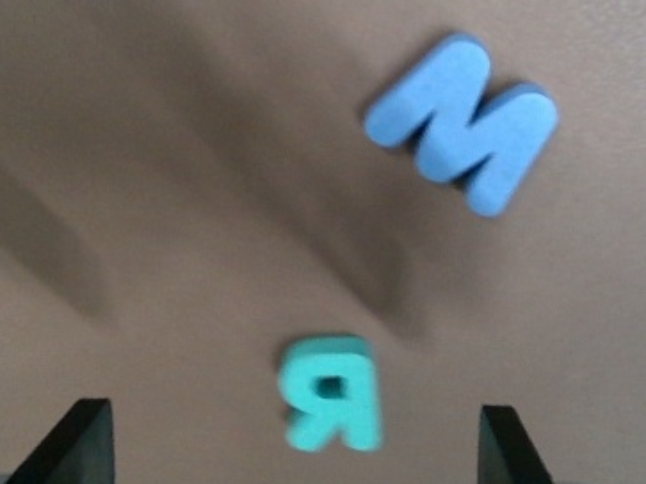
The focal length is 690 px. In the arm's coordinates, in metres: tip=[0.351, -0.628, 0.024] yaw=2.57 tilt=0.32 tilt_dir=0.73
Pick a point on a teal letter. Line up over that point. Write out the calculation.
Teal letter: at (335, 394)
Where the gripper would land: (308, 382)
Gap right in the image ~ 0.007 m
Gap up in the image ~ -0.004 m
Image right, in the arm's axes = (cos(yaw), sin(yaw)) = (cos(2.57), sin(2.57)) = (-0.841, 0.541)
Image up, in the arm's axes = (-sin(yaw), cos(yaw)) = (-0.541, -0.841)
Move = gap right * image right + gap up * image up = 0.007 * (-0.841, 0.541) + (-0.004) * (-0.541, -0.841) = (-0.004, 0.007) m
Target = tip + move = (0.351, -0.628) + (-0.004, 0.007) = (0.347, -0.621) m
Distance to move = sqrt((-0.004)**2 + 0.007**2) = 0.008 m
Already lined up (within 0.02 m)? 0.008 < 0.02, so yes
